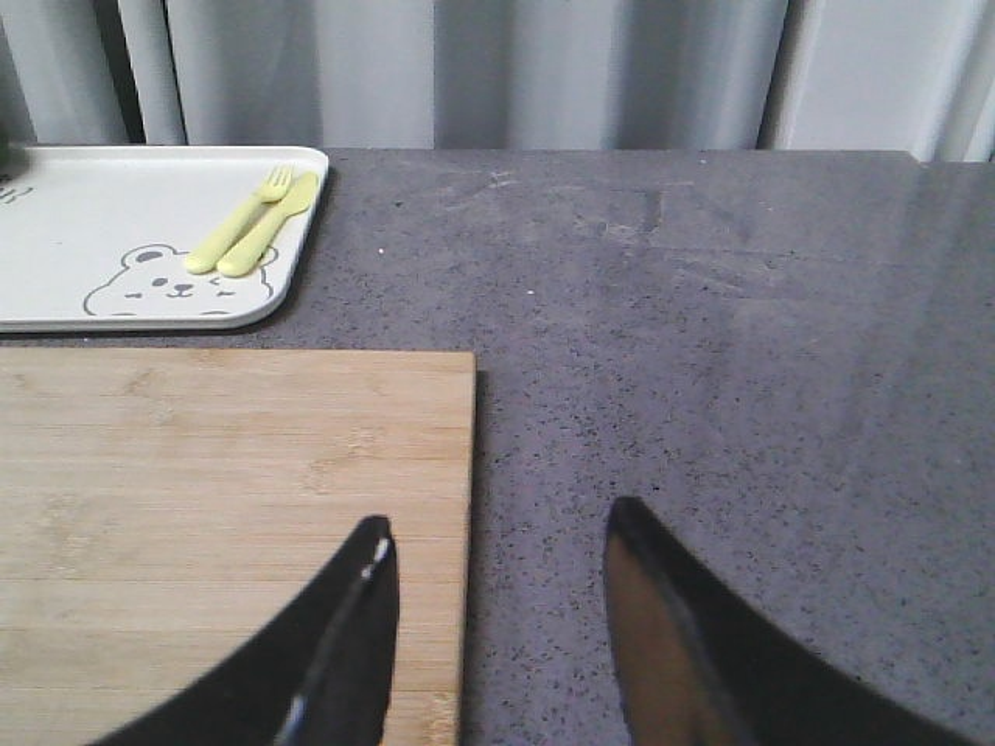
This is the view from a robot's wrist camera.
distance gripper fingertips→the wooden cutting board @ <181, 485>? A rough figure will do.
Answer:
27 cm
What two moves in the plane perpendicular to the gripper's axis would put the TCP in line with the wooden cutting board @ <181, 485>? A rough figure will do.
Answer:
left: 14 cm and down: 10 cm
